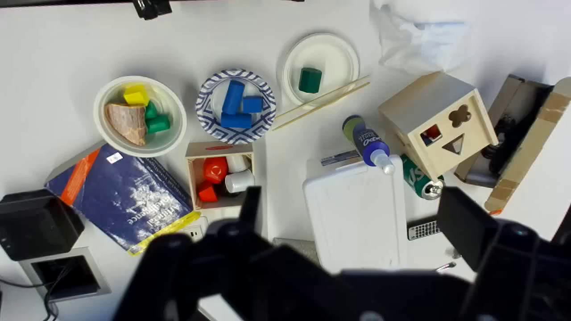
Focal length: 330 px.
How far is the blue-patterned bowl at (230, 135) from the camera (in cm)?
62.7
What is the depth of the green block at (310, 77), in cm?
62.0
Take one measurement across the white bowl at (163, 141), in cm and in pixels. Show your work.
True size ≈ 15.9 cm
Edge pixels: (93, 116), (186, 116)
Size in the image = 186 - 93 = 93 px
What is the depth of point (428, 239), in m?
0.939
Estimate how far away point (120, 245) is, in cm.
73.9
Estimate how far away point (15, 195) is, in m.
0.671
